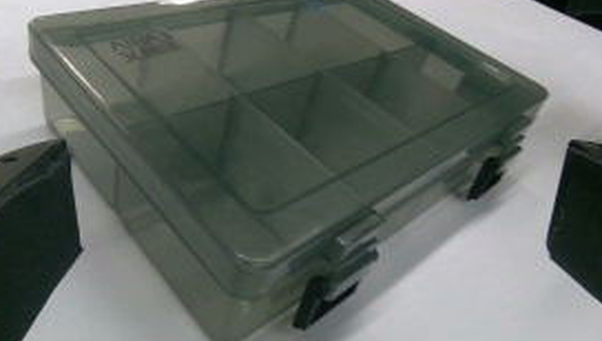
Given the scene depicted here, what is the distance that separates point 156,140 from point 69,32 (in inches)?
2.68

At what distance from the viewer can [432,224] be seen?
218mm

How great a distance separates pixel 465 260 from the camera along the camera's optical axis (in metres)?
0.208

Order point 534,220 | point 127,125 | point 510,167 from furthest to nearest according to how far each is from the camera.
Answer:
1. point 510,167
2. point 534,220
3. point 127,125

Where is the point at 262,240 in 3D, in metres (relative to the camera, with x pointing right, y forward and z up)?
(-0.010, 0.126, -0.018)

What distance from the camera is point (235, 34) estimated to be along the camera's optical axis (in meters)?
0.213

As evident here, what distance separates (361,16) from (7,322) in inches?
9.61

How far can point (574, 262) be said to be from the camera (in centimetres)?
9.2

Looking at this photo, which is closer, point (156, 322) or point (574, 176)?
point (574, 176)

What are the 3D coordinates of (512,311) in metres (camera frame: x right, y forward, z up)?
(0.081, 0.194, -0.054)

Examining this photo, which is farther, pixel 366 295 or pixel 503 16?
pixel 503 16

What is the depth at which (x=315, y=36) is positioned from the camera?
23.5cm

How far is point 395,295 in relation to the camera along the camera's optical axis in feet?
0.599

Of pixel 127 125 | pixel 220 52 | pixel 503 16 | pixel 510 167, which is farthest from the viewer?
pixel 503 16

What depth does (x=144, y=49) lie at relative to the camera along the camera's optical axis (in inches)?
7.24

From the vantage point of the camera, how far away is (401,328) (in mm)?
172

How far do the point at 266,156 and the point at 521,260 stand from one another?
131 mm

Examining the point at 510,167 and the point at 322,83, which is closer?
the point at 322,83

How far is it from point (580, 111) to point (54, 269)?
37.0 centimetres

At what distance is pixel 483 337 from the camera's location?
0.180 meters

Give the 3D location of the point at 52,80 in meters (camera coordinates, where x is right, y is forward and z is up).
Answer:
(-0.088, 0.162, 0.032)

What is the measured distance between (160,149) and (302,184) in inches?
1.74
